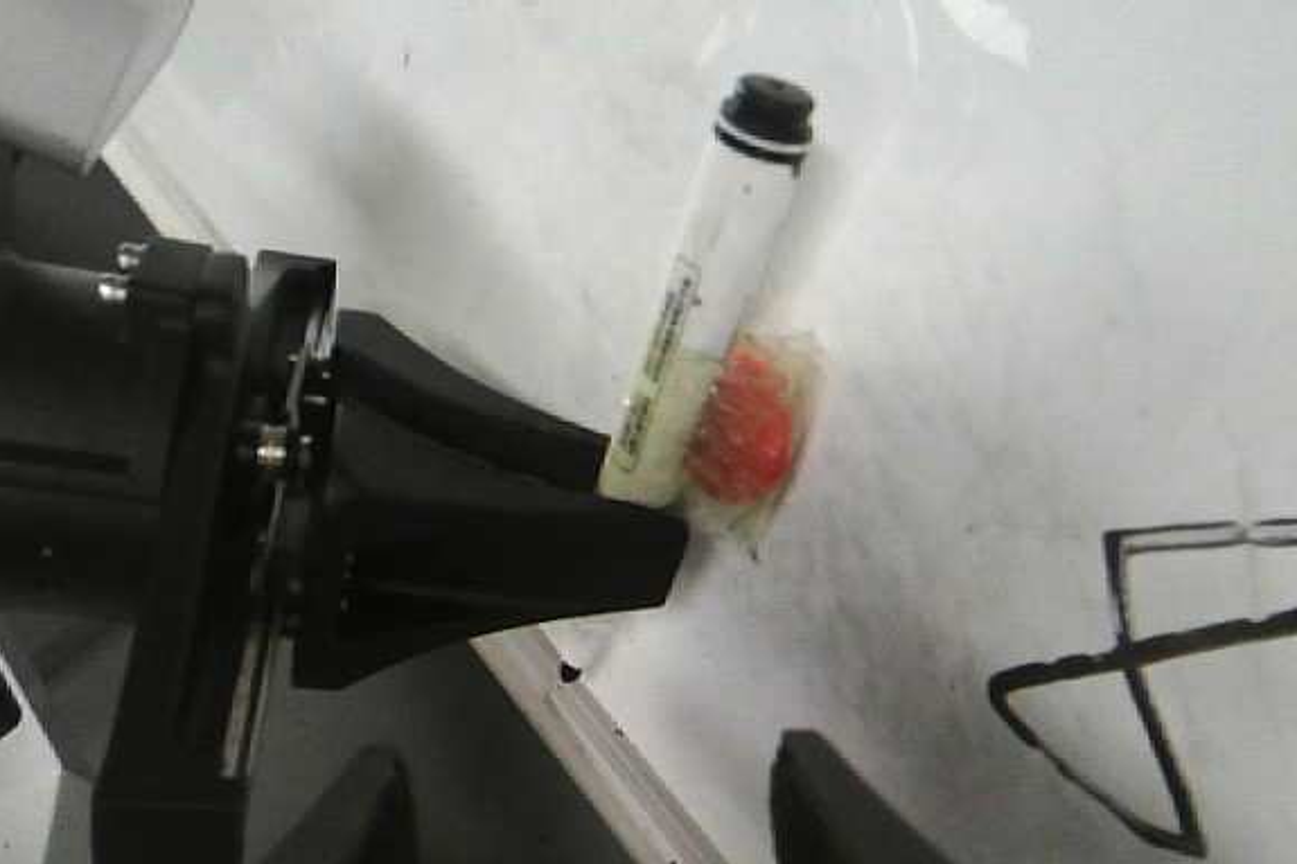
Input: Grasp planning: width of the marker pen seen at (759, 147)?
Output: 1.5 cm
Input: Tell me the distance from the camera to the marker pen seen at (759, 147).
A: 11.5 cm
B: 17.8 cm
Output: B
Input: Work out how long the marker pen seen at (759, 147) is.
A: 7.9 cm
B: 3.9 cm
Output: A
